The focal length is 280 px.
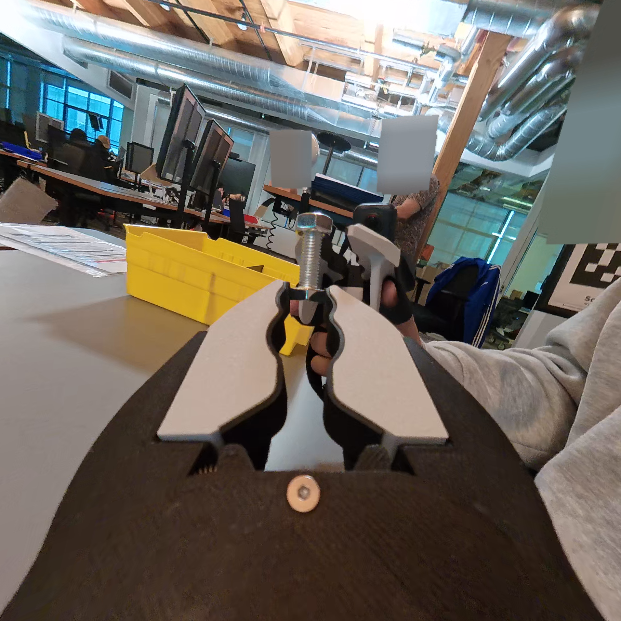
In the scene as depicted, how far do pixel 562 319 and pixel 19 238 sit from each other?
10.974ft

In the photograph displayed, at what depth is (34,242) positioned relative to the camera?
0.494m

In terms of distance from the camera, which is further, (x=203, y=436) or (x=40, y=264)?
(x=40, y=264)

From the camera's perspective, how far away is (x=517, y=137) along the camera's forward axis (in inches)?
119.00

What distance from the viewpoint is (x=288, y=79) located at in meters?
4.055

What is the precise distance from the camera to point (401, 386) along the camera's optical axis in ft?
0.249

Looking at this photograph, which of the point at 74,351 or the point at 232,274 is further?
the point at 232,274

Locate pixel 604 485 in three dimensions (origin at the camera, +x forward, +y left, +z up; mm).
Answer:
(189, -197, -117)

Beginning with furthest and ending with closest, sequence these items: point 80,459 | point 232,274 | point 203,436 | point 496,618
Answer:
point 232,274, point 80,459, point 203,436, point 496,618

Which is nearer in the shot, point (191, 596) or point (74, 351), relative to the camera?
point (191, 596)

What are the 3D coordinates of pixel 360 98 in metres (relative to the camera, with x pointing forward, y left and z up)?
(4.041, -0.732, 3.141)

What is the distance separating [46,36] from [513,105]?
761.1 centimetres

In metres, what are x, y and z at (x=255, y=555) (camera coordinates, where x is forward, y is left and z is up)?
(0.043, 0.009, -0.038)

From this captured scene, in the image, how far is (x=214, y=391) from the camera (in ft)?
0.244

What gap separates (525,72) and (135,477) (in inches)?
124.44

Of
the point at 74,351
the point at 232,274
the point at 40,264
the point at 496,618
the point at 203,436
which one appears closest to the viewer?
the point at 496,618

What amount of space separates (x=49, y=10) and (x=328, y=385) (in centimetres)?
747.1

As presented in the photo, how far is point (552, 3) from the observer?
1.827 meters

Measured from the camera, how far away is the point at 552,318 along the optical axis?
2.489 metres

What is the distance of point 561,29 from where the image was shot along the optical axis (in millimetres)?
1695

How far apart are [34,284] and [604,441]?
60.8cm

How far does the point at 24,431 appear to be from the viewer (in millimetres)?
175

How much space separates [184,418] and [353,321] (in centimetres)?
6.1
